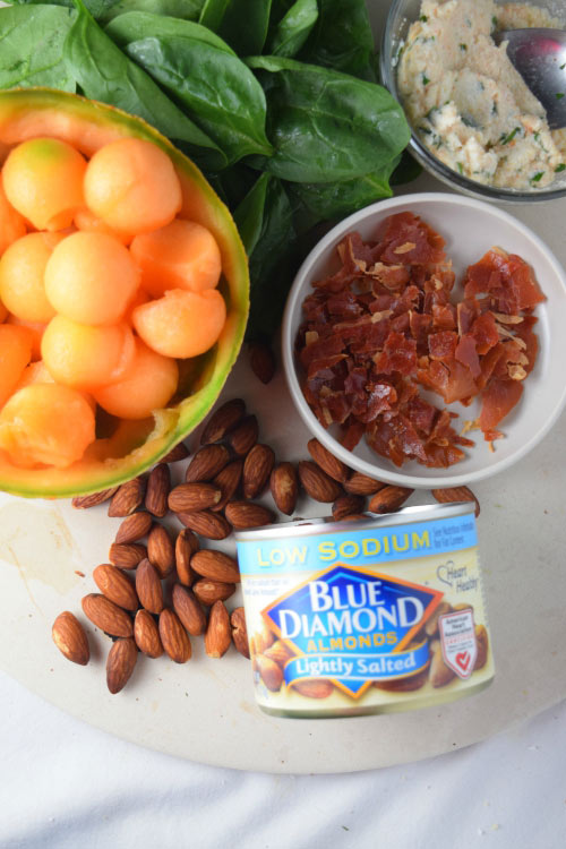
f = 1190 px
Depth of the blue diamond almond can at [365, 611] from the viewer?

Looks like 39.9 cm.

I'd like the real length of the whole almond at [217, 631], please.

I'd say 2.2 cm.

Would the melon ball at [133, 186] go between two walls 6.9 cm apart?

yep

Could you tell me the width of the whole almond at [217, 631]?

Approximately 1.0 cm.

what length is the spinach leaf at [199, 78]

close to 6.4 cm

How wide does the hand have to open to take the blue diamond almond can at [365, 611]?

7.9 cm wide.

